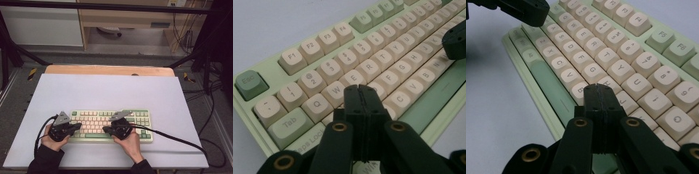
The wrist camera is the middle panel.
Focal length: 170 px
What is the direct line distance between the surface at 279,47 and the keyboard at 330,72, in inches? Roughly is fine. 4 in
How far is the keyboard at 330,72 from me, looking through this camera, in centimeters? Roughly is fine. 14 cm
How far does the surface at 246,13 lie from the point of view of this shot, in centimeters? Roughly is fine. 23 cm
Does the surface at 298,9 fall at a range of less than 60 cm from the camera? yes
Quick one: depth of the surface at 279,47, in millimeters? 197 mm
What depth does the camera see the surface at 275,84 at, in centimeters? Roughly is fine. 14 cm
